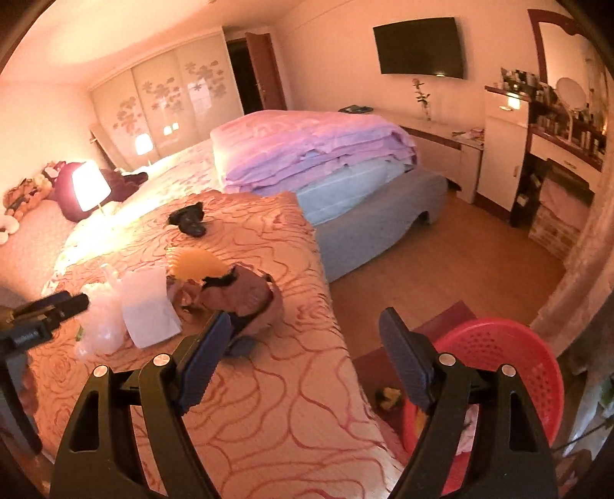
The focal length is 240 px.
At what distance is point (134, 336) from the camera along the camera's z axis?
0.622 ft

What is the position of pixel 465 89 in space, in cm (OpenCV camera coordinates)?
(119.4, -121.3, 112.3)

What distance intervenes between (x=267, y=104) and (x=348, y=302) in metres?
3.694

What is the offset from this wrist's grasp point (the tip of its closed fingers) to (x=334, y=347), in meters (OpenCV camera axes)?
(0.024, 0.042, 0.055)

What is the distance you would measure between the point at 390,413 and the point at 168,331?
328mm

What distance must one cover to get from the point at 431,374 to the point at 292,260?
21.7 centimetres

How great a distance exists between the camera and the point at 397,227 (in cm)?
101.8

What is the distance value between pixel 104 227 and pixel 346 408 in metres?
1.327

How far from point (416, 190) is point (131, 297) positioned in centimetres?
107.5

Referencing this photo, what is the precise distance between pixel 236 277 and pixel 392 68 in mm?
2345

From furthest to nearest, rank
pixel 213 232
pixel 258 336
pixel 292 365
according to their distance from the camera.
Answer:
1. pixel 213 232
2. pixel 258 336
3. pixel 292 365

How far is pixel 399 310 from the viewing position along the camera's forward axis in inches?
33.41

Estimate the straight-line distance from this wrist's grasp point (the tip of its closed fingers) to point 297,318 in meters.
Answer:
0.086

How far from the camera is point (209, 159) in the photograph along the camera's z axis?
4.360 ft

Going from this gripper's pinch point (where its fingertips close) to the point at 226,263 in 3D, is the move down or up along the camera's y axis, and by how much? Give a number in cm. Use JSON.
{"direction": "up", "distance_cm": 2.3}

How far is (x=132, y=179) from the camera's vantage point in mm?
1419

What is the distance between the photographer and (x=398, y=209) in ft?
3.147

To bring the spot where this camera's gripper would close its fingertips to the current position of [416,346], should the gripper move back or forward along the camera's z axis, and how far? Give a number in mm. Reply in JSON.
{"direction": "back", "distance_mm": 51}

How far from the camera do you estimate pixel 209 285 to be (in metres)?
0.173

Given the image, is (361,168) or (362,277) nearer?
(361,168)

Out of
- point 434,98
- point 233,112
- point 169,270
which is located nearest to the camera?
point 169,270

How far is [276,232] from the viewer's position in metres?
0.321

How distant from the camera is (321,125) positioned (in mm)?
913

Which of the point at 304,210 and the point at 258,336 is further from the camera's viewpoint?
the point at 304,210

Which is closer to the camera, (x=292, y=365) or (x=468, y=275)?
(x=292, y=365)

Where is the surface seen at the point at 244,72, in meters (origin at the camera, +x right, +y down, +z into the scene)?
(-0.945, -2.807, 2.803)

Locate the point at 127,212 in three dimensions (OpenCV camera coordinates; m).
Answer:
(-0.934, -0.212, 0.976)
